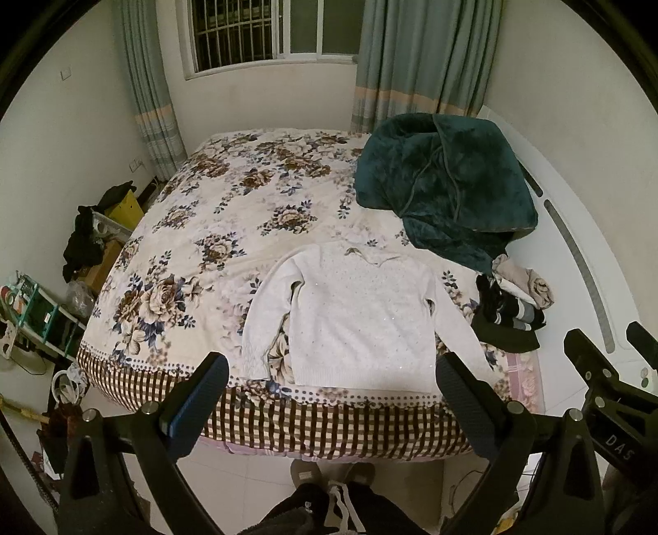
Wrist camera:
Measure point (403,234) to point (257,396), straight line. Use mm.
About 822 millimetres
What's the depth of point (377,344) in this frame in mm?
About 735 millimetres
Camera-to-point (380,154) range in mm?
About 1110 millimetres
